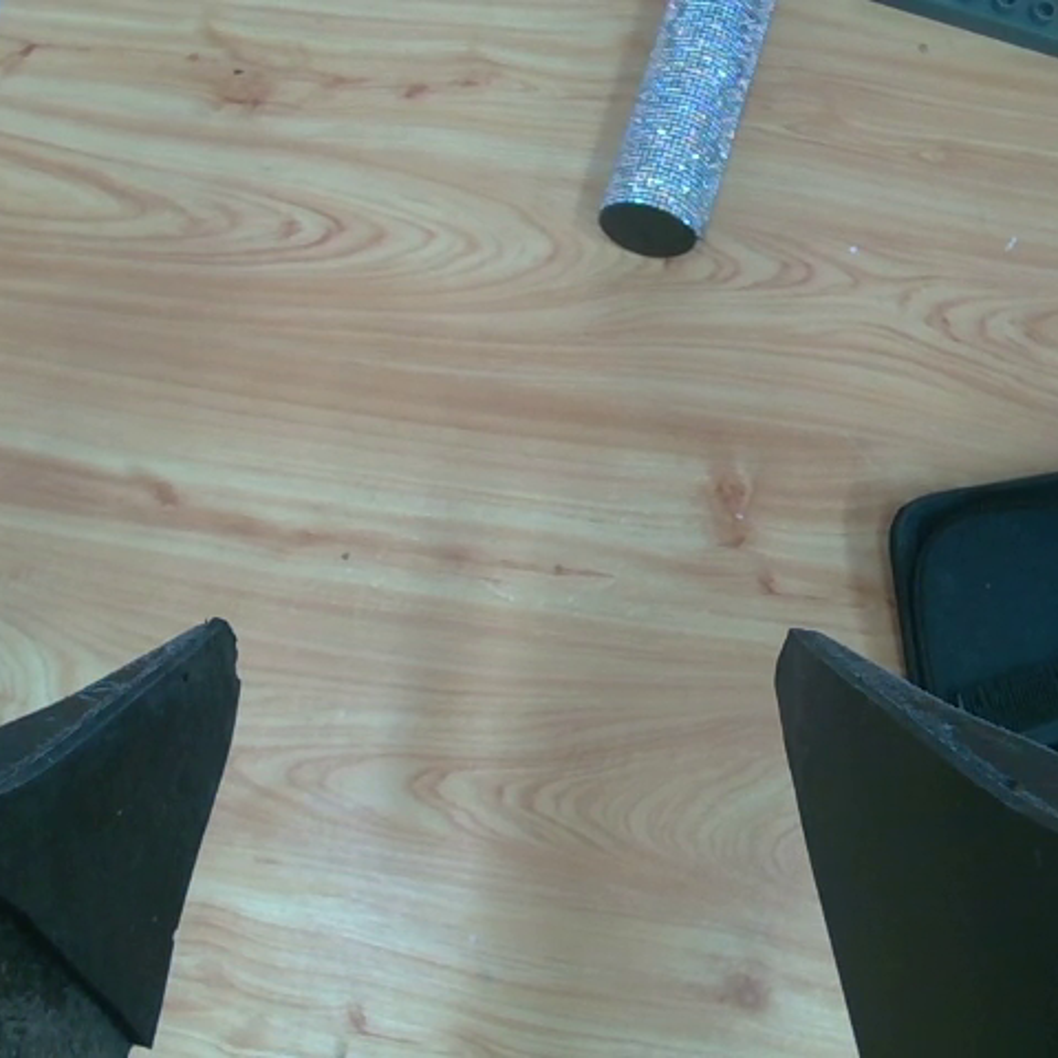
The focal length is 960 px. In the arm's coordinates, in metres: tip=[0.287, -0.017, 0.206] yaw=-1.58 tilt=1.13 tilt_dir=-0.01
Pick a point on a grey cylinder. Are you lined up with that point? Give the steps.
Grey cylinder: pixel (688, 104)
Spot straight below the gripper: (503, 718)
Error right in the picture ≈ 0.065 m
Error up in the picture ≈ 0.219 m
Picture right, in the arm's axes = (cos(yaw), sin(yaw)) = (cos(-1.58), sin(-1.58)) = (-0.009, -1.000)
Picture up, in the arm's axes = (-sin(yaw), cos(yaw)) = (1.000, -0.009)
Move = error right × picture right + error up × picture up = 0.065 × (-0.009, -1.000) + 0.219 × (1.000, -0.009) = (0.218, -0.067) m
New position = tip + move = (0.287, -0.017) + (0.218, -0.067) = (0.505, -0.084) m
Length of the move = √(0.218² + (-0.067)²) = 0.228 m
Lined up (within 0.02 m)? 0.228 ≥ 0.02, so no
